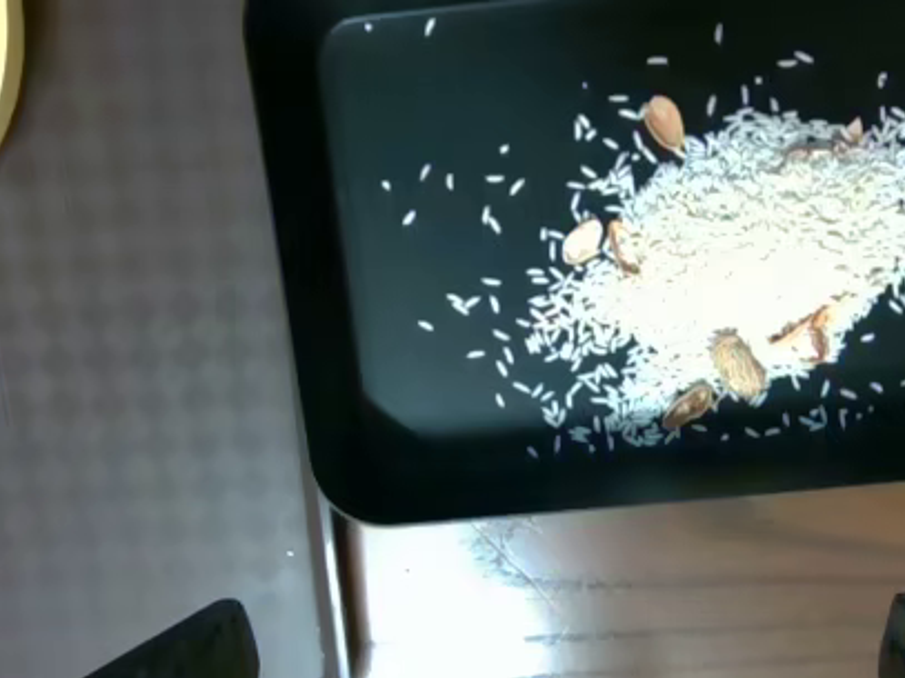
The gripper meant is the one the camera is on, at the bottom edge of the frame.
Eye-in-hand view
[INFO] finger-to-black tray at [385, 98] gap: 22.6 centimeters
